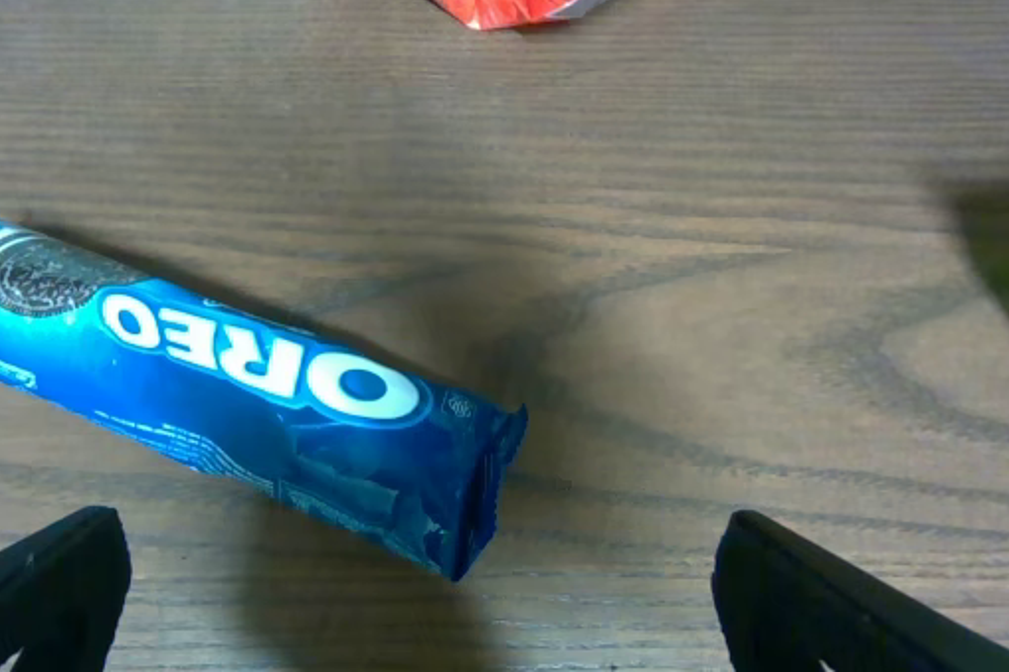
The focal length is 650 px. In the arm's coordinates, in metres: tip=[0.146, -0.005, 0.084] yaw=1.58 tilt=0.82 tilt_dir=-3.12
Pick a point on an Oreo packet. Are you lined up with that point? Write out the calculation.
Oreo packet: pixel (378, 447)
Where the gripper would land if it went straight down: (413, 550)
Error right in the picture ≈ -0.009 m
Error up in the picture ≈ 0.024 m
Picture right, in the arm's axes = (cos(yaw), sin(yaw)) = (cos(1.58), sin(1.58)) = (-0.009, 1.000)
Picture up, in the arm's axes = (-sin(yaw), cos(yaw)) = (-1.000, -0.009)
Move = error right × picture right + error up × picture up = -0.009 × (-0.009, 1.000) + 0.024 × (-1.000, -0.009) = (-0.024, -0.009) m
New position = tip + move = (0.146, -0.005) + (-0.024, -0.009) = (0.122, -0.014) m
Distance to move = √((-0.024)² + (-0.009)²) = 0.026 m
Lined up (within 0.02 m)? 0.026 ≥ 0.02, so no
